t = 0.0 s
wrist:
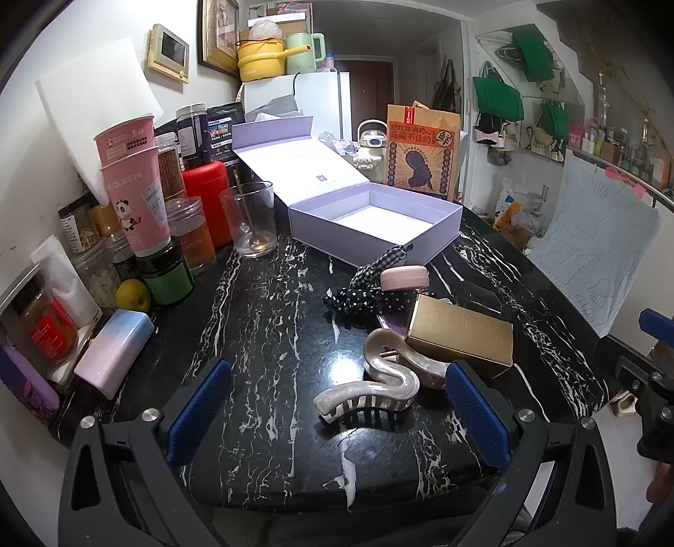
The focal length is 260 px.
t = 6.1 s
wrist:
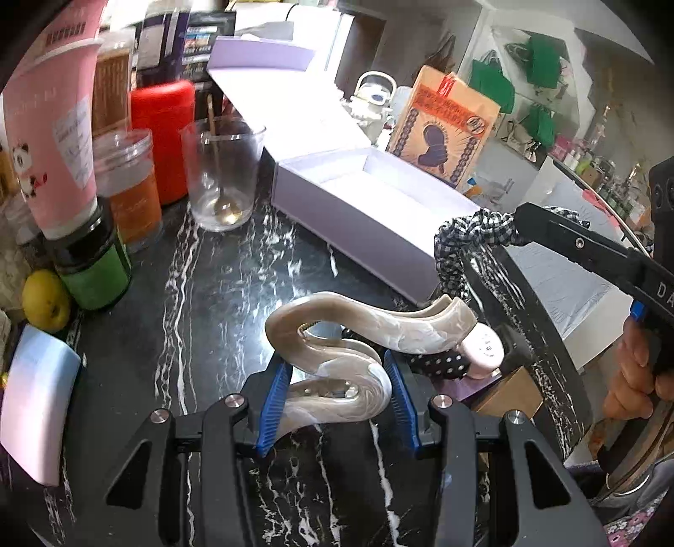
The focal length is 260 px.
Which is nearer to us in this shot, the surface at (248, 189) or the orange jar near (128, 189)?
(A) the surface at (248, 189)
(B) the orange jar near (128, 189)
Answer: B
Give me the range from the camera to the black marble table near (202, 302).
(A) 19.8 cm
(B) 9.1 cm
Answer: A
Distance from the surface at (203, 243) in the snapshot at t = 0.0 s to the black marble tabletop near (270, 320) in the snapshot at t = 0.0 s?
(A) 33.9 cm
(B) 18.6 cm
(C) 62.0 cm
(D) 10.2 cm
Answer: B
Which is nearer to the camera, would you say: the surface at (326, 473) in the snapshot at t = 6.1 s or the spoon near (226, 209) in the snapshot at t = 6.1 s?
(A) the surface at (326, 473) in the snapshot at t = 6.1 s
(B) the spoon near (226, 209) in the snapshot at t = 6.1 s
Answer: A
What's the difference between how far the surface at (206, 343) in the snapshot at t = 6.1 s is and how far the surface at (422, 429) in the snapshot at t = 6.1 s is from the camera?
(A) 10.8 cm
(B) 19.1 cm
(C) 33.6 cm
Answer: A
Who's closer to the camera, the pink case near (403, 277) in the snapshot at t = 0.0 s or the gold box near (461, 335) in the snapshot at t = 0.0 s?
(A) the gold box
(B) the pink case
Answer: A
